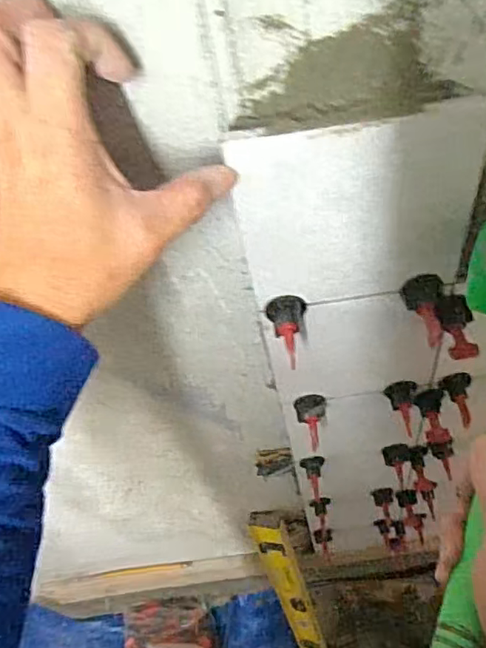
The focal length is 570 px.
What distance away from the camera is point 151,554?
1088 millimetres

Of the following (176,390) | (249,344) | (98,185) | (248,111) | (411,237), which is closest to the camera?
(98,185)

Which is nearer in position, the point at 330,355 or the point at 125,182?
the point at 125,182

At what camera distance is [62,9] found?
0.28 metres

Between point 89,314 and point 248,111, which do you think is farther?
point 248,111

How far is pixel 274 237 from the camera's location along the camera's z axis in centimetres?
37.2

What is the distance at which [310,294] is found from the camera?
41.7cm

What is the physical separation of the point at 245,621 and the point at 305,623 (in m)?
0.29

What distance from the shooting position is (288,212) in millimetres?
356

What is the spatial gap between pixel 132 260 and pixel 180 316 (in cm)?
18.0

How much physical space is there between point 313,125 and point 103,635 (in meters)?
1.36

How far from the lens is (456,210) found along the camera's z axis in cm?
36.1

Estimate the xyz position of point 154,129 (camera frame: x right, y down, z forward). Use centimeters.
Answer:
(-4.6, -10.6, 33.3)

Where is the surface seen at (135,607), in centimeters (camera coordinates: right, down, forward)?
(-24.4, 65.5, 127.8)

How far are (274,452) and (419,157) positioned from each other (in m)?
0.44

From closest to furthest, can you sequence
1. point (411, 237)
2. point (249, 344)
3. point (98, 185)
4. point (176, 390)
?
point (98, 185), point (411, 237), point (249, 344), point (176, 390)

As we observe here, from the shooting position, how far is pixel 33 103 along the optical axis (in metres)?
0.27

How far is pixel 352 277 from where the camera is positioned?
1.328 feet

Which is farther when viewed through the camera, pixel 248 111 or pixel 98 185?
pixel 248 111

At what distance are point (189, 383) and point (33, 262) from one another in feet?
0.97

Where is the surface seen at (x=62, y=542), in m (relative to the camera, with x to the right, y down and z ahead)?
(-0.323, 0.399, 1.034)

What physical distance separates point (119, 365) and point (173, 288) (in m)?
0.13

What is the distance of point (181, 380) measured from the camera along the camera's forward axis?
55.3 centimetres
